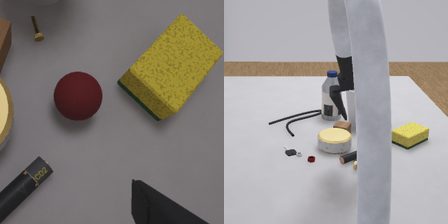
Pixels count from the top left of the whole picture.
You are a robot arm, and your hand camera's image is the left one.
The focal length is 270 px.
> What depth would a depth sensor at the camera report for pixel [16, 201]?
7.8 in
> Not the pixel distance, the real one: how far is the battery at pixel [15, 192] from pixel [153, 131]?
5.7 in
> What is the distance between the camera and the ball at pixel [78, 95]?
8.4 in
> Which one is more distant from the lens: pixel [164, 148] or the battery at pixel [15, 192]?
pixel [164, 148]
